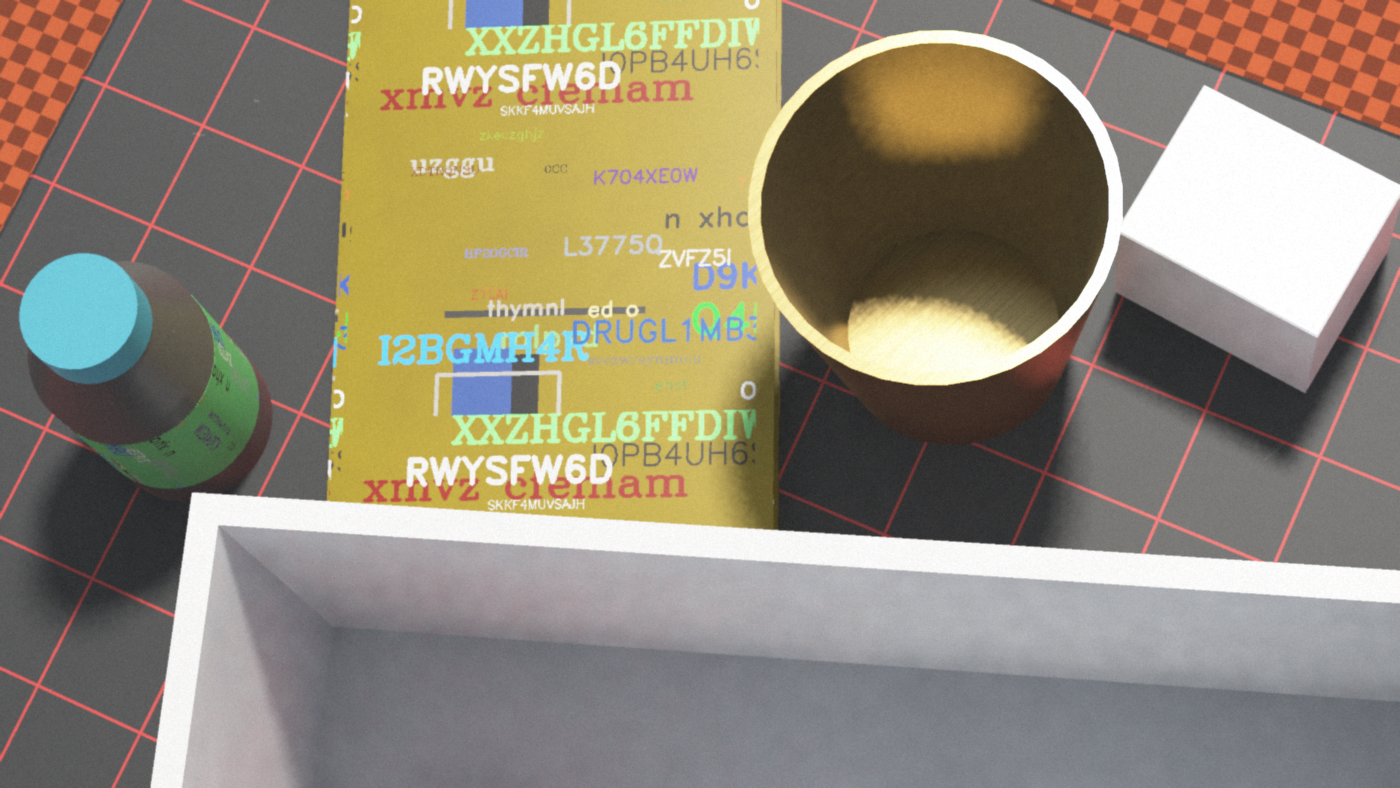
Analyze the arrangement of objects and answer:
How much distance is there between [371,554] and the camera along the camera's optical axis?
0.764 metres

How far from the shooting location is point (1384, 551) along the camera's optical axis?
83.4 centimetres

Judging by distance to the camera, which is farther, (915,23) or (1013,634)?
(915,23)

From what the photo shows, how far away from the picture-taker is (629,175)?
87.2 cm

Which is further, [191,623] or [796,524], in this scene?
[796,524]

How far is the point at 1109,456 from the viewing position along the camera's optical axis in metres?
0.850

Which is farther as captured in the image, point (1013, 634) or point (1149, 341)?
point (1149, 341)

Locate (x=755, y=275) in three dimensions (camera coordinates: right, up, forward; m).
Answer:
(0.015, 0.032, 0.860)

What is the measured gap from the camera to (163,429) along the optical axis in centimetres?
81.7

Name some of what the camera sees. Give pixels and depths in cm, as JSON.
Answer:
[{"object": "bottle", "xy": [144, 375], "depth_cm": 80.0}]

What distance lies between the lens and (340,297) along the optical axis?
0.873 meters

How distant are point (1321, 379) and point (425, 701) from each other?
253mm

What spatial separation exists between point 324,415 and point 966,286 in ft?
0.590

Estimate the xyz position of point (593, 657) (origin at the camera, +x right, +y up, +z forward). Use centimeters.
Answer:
(-2.8, -7.0, 84.9)

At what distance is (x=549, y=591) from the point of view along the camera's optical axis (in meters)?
0.787

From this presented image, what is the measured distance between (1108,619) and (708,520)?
13.0cm

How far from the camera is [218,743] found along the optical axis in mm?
759

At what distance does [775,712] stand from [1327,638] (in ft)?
0.513
